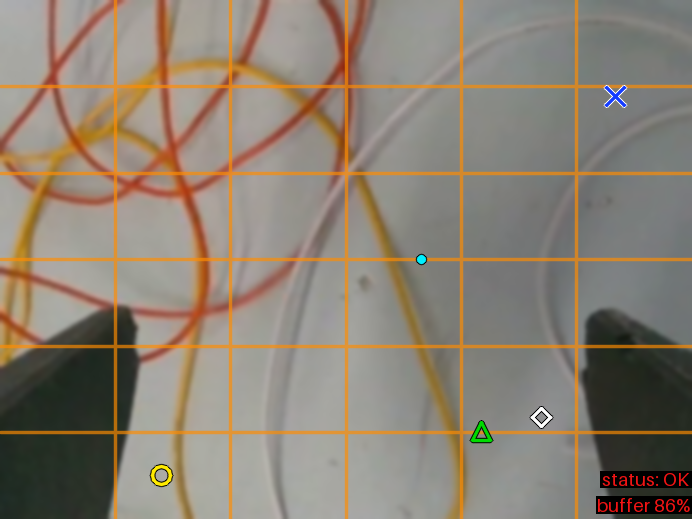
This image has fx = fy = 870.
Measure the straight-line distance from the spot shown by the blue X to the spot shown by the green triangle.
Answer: 3 in
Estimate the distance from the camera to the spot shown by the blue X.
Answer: 7 in
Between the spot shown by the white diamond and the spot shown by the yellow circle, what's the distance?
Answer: 4 in
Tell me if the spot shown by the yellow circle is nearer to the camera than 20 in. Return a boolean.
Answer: true
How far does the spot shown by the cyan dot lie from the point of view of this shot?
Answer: 8 in
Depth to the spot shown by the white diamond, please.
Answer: 8 in
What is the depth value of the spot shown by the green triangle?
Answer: 8 in
